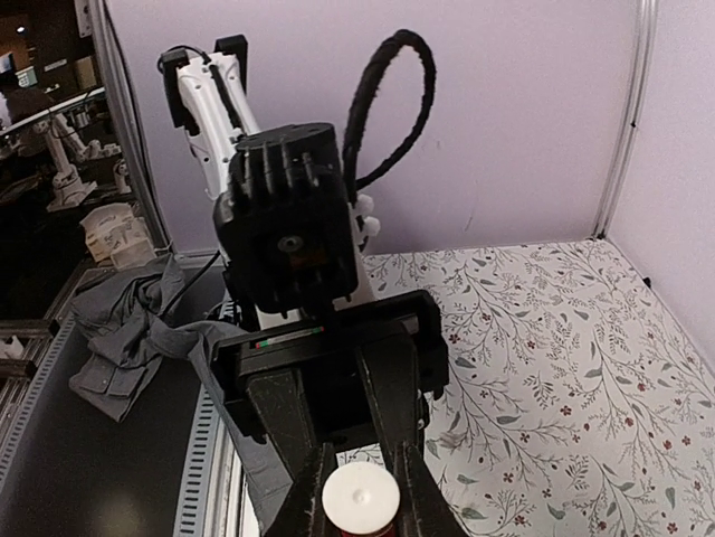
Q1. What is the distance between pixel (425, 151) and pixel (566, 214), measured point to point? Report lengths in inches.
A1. About 15.3 in

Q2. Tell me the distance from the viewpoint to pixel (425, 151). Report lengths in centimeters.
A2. About 69.9 cm

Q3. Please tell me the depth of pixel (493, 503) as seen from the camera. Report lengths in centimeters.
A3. About 36.7 cm

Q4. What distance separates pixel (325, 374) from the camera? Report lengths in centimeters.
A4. About 14.5 cm

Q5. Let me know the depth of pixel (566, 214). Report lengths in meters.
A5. About 0.801 m

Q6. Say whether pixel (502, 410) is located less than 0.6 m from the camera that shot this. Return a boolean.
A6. True

